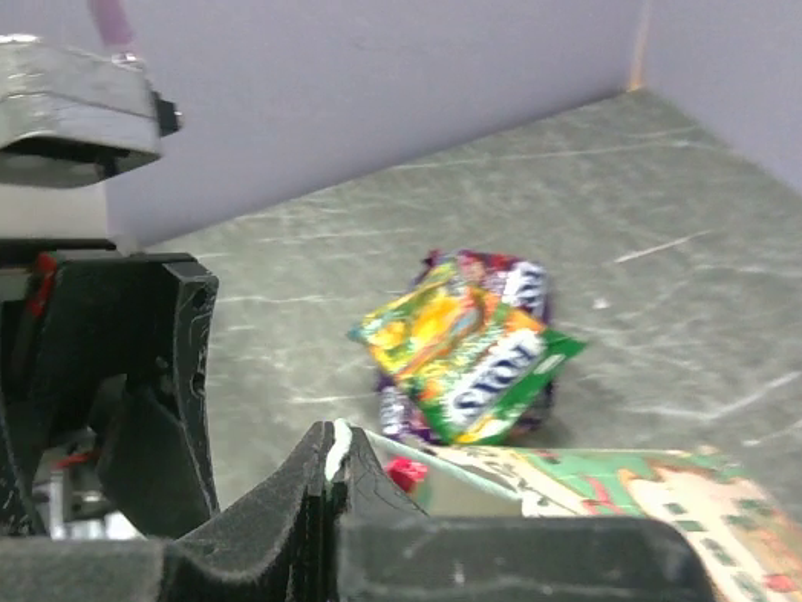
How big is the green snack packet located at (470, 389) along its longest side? 0.129m
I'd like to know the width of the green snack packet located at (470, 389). 0.076m
